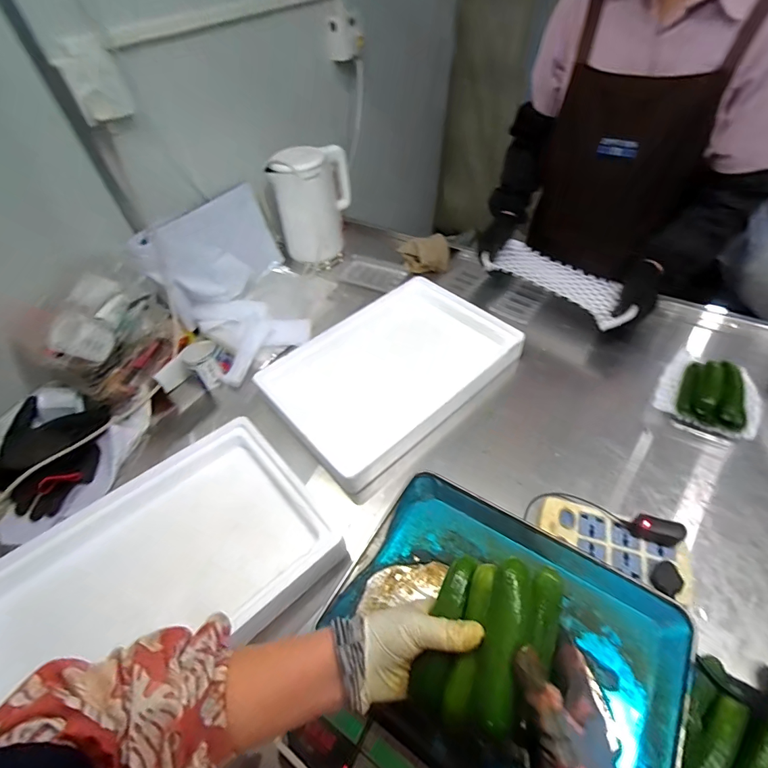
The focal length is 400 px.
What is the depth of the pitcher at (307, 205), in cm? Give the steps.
Edges: (309, 145), (309, 266)
Physical size ≈ 30.7 cm
Size in pixels = 266 - 145 = 121 px
Depth = focal length × physical size / size in pixels = 400 × 30.7 / 121 = 101.5 cm
